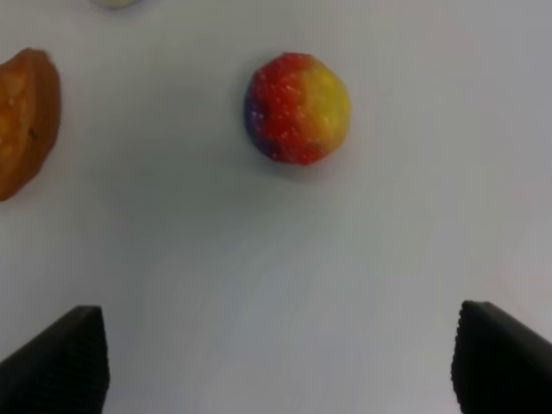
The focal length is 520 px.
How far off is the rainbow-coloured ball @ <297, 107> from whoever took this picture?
Close to 12.0 inches.
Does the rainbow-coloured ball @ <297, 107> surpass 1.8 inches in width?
Yes
